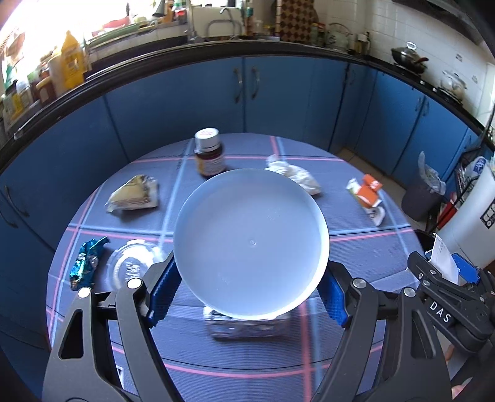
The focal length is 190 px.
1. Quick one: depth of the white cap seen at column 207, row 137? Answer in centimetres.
The depth is 24.5 centimetres.
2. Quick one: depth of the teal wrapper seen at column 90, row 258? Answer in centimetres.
The depth is 17.2 centimetres.
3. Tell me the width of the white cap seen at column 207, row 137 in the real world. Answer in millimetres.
Close to 33 millimetres.
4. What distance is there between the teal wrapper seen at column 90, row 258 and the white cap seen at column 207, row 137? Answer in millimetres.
I'd say 227 millimetres.
